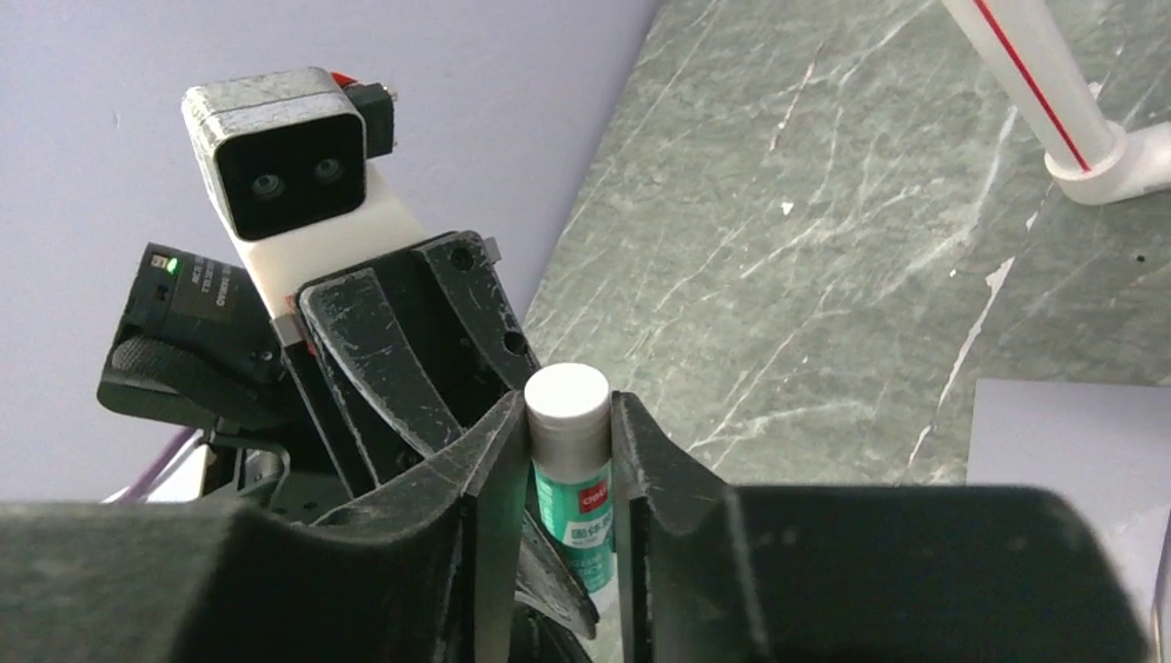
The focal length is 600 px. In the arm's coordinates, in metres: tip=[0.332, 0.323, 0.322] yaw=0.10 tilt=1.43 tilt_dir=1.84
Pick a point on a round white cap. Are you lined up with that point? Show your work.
Round white cap: at (566, 390)
Spot straight below the gripper: (573, 403)
Offset right in the image ≈ 0.009 m
Offset up in the image ≈ -0.001 m
Image right, in the arm's axes = (cos(yaw), sin(yaw)) = (cos(0.10), sin(0.10)) = (0.995, 0.100)
Image up, in the arm's axes = (-sin(yaw), cos(yaw)) = (-0.100, 0.995)
Move = offset right × image right + offset up × image up = 0.009 × (0.995, 0.100) + (-0.001) × (-0.100, 0.995) = (0.009, 0.000) m
Goal = tip + move = (0.332, 0.323) + (0.009, 0.000) = (0.341, 0.323) m
Distance to move = √(0.009² + 0.000²) = 0.009 m
Lined up (within 0.02 m)? 0.009 < 0.02, so yes
